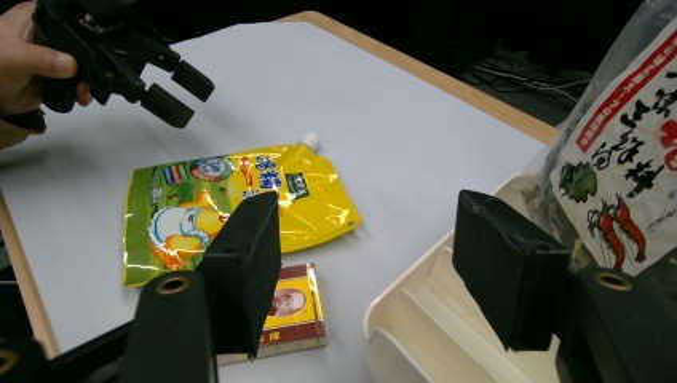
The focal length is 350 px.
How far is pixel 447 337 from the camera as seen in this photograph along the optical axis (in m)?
0.204

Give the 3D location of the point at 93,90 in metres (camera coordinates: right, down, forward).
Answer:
(-0.199, -0.082, 0.280)

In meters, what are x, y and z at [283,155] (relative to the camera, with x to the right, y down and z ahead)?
(-0.059, -0.039, 0.378)

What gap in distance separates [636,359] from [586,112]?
23.1cm

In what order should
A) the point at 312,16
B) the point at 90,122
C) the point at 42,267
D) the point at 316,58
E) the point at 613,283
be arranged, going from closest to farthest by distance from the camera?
the point at 613,283 < the point at 42,267 < the point at 90,122 < the point at 316,58 < the point at 312,16

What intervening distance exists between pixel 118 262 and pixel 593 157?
37.0 cm

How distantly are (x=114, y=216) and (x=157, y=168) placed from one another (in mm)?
61

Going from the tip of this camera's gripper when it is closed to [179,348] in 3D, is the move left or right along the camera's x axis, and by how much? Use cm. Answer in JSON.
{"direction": "left", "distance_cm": 3.2}

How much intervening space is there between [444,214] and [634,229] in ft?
0.548

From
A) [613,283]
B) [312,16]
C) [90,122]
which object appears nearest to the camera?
[613,283]

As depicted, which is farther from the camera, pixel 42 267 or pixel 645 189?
pixel 42 267

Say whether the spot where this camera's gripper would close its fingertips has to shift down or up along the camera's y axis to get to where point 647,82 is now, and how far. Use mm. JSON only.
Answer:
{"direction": "up", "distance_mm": 68}

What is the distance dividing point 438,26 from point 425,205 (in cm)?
150.8

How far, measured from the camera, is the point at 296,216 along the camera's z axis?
0.326m

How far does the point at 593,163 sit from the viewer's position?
22.0cm

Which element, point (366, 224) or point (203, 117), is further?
point (203, 117)

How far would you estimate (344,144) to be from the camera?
16.23 inches

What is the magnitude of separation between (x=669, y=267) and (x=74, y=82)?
44.0 centimetres

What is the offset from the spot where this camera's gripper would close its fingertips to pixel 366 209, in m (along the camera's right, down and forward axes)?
(0.020, 0.012, 0.234)

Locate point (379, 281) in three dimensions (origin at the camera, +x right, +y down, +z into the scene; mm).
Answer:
(35, 76, 294)

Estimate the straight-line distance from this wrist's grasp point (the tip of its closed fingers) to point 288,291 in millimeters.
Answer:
169

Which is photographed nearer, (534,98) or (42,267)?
(42,267)

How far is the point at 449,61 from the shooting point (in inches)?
67.33

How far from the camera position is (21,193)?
1.132ft

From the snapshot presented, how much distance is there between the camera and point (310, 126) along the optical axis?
434 mm

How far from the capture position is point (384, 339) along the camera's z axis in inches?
6.89

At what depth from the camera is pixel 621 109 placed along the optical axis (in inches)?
8.02
